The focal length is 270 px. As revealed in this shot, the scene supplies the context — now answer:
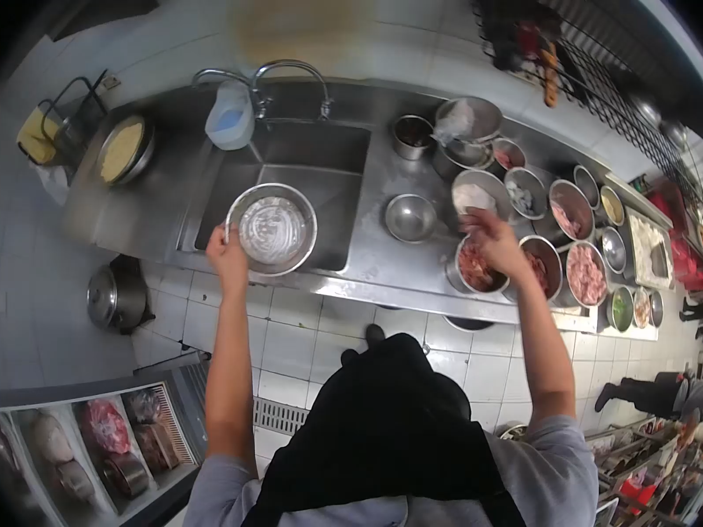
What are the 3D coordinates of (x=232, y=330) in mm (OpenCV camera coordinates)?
(-202, 111, 414)

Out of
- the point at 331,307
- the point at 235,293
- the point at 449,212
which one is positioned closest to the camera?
the point at 235,293

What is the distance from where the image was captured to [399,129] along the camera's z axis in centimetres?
68.4

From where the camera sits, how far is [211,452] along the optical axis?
0.885 ft

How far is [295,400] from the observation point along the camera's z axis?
4.251ft

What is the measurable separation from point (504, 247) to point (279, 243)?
1.538 ft

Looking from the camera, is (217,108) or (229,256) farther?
(217,108)

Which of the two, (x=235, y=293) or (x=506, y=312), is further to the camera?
(x=506, y=312)

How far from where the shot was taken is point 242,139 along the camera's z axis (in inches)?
27.67

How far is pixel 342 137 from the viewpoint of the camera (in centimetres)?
101.8

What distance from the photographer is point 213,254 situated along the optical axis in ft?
1.431

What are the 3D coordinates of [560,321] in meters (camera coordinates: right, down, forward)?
(0.610, 0.160, 0.597)

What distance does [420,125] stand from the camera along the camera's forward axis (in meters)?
0.666

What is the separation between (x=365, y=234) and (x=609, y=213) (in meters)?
0.882

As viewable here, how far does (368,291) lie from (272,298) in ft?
3.074

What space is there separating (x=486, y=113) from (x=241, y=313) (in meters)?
0.735

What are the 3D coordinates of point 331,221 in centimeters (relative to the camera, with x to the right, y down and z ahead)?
(-7.6, -16.4, 103.0)

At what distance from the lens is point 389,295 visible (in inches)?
25.90

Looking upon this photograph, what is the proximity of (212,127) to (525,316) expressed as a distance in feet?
2.929

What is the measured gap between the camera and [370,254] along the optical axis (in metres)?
0.707

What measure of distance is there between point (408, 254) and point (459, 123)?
0.367 metres

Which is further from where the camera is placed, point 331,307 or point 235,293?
point 331,307

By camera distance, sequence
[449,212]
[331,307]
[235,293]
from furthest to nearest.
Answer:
1. [331,307]
2. [449,212]
3. [235,293]
